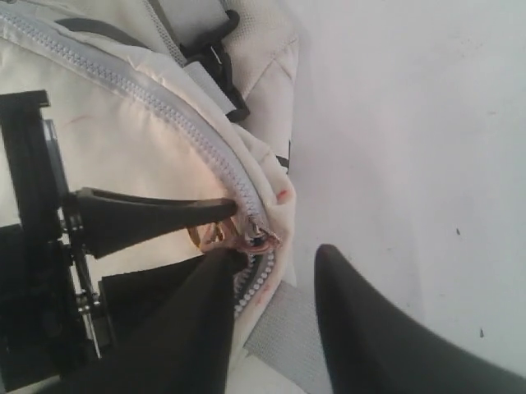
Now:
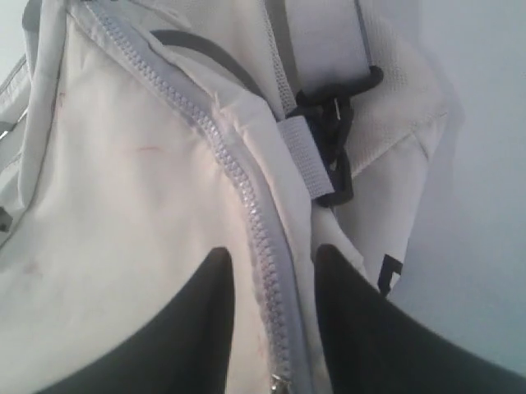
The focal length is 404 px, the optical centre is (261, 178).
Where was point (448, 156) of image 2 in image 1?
[309, 74]
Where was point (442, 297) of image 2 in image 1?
[327, 178]
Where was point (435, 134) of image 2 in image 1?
[294, 59]
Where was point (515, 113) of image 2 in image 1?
[346, 30]
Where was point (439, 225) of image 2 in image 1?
[314, 127]
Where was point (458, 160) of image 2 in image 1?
[316, 75]
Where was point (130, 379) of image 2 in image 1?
on the gripper
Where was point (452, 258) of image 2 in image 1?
[327, 148]
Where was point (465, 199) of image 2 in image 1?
[327, 103]
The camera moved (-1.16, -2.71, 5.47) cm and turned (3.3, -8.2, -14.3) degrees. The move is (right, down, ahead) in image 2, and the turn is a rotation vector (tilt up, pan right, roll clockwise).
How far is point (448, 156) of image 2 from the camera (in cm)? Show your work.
Match in image 1: (309, 74)
Lens distortion: small
Corrected for the turn = (309, 74) rotated by (-3.3, 8.2, 14.3) degrees = (390, 118)
Disparity in x = 390 - 448 = -58 px
Pixels from centre = 390 - 261 = 129 px
Depth = (focal length * move right - pixels from centre * move ahead) / disparity = (404 * (-1.16) - 129 * 5.47) / (-58) = (-468.64 - 705.63) / (-58) = -1174.27 / (-58) = 20.2 cm
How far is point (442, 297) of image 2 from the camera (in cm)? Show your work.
Match in image 1: (327, 178)
Lens distortion: small
Corrected for the turn = (327, 178) rotated by (-3.3, 8.2, 14.3) degrees = (383, 226)
Disparity in y = 226 - 297 = -71 px
Pixels from centre = 226 - 178 = 48 px
Depth = (focal length * move down - pixels from centre * move ahead) / disparity = (404 * (-2.71) - 48 * 5.47) / (-71) = (-1094.84 - 262.56) / (-71) = -1357.4 / (-71) = 19.1 cm
